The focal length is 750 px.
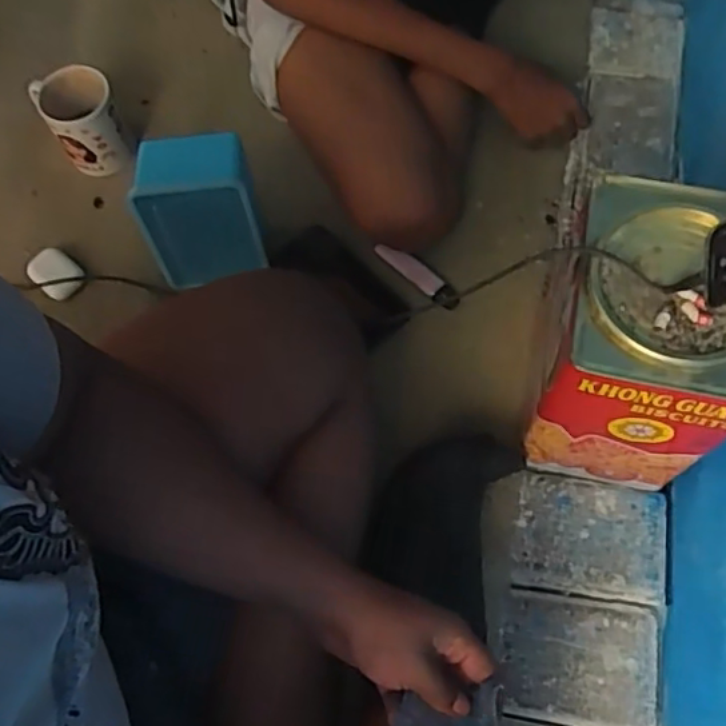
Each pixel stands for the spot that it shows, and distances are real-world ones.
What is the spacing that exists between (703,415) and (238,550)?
0.339 metres

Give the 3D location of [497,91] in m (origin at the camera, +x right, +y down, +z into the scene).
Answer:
(0.147, -0.297, 0.821)

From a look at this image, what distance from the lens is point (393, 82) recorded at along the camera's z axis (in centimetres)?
80.2

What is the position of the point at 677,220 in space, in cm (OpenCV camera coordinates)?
(23.6, -10.7, 56.4)

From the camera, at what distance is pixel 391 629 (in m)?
0.506

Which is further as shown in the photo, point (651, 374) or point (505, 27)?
point (505, 27)

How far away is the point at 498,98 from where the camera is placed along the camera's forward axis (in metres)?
0.827

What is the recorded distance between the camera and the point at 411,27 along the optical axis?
798 millimetres

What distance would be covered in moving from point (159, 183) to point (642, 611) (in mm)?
585

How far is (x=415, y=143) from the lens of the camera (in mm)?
780

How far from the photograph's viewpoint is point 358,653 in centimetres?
51.1

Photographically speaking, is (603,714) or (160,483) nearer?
(160,483)

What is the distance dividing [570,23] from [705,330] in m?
0.616

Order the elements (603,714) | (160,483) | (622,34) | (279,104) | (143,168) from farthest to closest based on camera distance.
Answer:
(622,34) > (279,104) > (143,168) > (603,714) > (160,483)

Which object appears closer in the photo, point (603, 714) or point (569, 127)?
point (603, 714)

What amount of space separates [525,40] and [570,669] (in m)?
0.770

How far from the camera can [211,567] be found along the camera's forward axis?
50.4 cm

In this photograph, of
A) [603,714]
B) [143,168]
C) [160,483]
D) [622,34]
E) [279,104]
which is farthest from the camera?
[622,34]

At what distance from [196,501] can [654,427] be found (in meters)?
0.344

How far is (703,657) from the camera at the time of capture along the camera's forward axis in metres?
0.595

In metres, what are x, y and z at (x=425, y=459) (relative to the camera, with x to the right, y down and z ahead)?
(0.058, 0.090, 0.700)

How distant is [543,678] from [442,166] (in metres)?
0.502

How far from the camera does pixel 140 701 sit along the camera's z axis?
47.0 cm
